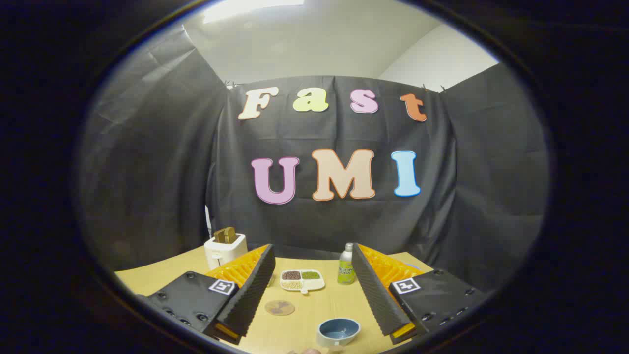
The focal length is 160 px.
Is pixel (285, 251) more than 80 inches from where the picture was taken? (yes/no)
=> No.
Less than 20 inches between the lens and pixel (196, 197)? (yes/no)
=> No.
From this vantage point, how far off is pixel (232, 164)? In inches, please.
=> It's 34.9 inches away.
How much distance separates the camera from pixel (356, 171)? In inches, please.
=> It's 33.8 inches away.
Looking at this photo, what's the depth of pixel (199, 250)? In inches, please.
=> That's 24.4 inches.
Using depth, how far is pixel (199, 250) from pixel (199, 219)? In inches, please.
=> approx 8.2 inches
